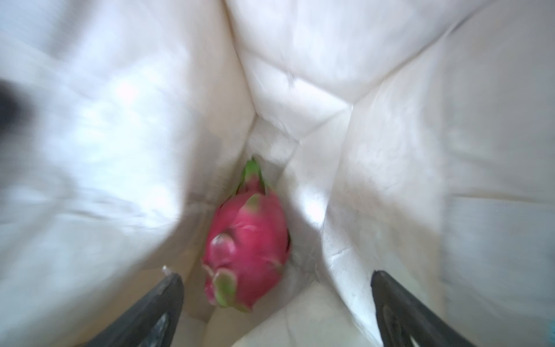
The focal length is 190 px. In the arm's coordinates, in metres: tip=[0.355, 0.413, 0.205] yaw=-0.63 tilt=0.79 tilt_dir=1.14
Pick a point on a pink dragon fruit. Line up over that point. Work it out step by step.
Pink dragon fruit: pixel (245, 256)
Spot straight below the gripper: (299, 256)
Gap right in the picture ~ -0.042 m
Gap up in the picture ~ 0.005 m
Picture right, in the arm's axes = (cos(yaw), sin(yaw)) = (cos(-0.63), sin(-0.63)) = (0.808, -0.589)
Picture up, in the arm's axes = (-sin(yaw), cos(yaw)) = (0.589, 0.808)
Move = gap right * picture right + gap up * picture up = -0.042 * (0.808, -0.589) + 0.005 * (0.589, 0.808) = (-0.031, 0.029) m
New position = tip + move = (0.355, 0.413) + (-0.031, 0.029) = (0.324, 0.442) m
Distance to move = sqrt((-0.031)**2 + 0.029**2) = 0.042 m
Already lined up (within 0.02 m)? 0.042 >= 0.02, so no
